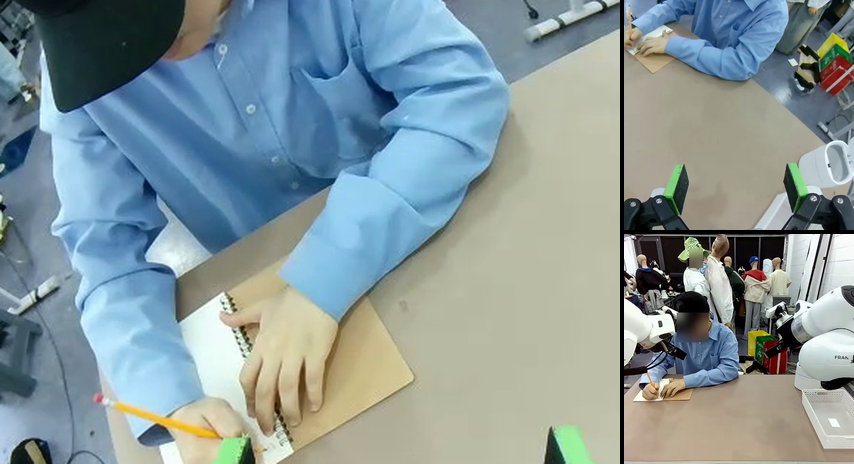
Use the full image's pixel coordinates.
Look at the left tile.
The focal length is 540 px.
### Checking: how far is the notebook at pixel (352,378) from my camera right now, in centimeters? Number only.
50.0

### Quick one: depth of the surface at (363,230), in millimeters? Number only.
509

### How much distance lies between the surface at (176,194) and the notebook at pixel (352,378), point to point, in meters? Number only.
0.326

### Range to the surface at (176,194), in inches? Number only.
26.2

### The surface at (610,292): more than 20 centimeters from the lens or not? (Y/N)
Y

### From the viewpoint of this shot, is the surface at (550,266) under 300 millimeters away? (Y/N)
N

